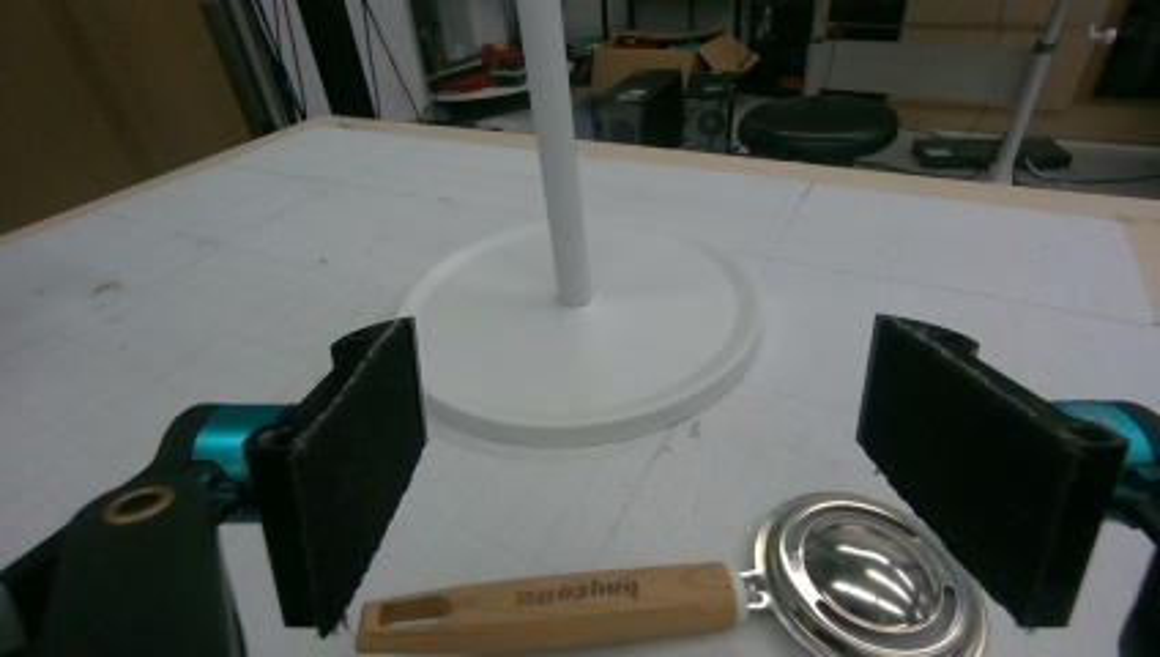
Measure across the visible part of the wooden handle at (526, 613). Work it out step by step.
Actual span ≈ 12.0 cm
Opposite edges: (360, 629), (742, 594)
Span in pixels = √((742 − 360)² + (629 − 594)²) = 384 px
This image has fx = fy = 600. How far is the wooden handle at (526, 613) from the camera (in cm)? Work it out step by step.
Distance from the camera = focal length × actual span ÷ span in pixels = 600 × 12.0 ÷ 384 = 18.8 cm
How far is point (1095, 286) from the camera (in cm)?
33.1
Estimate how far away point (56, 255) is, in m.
0.486
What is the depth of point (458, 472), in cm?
25.9
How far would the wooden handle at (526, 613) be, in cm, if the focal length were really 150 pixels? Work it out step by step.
Distance from the camera = focal length × actual span ÷ span in pixels = 150 × 12.0 ÷ 384 = 4.7 cm
